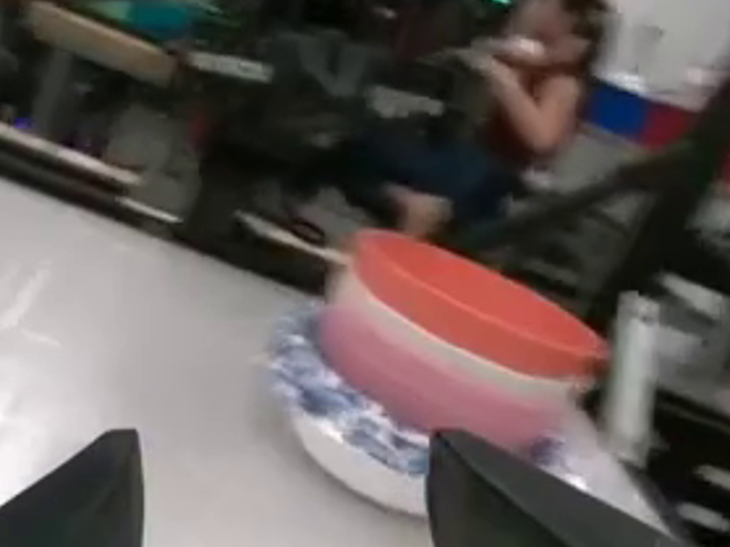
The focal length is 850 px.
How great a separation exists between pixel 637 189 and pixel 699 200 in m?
0.050

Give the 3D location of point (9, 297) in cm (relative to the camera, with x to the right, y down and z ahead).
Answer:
(-22.5, 1.4, 50.7)

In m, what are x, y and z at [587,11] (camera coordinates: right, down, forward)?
(0.578, -0.699, 2.467)

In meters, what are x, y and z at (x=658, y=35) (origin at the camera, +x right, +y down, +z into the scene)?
(1.507, -1.250, 4.913)

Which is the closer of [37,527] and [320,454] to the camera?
[37,527]

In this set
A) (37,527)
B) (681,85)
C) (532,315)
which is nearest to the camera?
(37,527)

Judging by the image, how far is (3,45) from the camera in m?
2.380

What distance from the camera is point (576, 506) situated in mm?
86

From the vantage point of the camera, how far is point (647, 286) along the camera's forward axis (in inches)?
31.46

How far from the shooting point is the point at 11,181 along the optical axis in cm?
72.5

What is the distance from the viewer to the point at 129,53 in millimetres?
1956

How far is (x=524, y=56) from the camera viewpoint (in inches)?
98.27

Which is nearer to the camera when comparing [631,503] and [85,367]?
[85,367]

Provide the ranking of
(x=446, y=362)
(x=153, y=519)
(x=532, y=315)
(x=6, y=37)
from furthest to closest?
1. (x=6, y=37)
2. (x=532, y=315)
3. (x=446, y=362)
4. (x=153, y=519)

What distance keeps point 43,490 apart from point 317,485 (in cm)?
38.8

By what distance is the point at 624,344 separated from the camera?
0.771 metres

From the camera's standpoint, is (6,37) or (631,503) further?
(6,37)

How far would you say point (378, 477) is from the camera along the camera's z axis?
44.2 cm

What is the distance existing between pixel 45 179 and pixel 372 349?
413 millimetres

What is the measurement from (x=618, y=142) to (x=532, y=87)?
1.699 m

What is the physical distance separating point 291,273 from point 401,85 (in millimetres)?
228

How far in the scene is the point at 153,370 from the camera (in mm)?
500

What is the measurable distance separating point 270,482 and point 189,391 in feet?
0.291
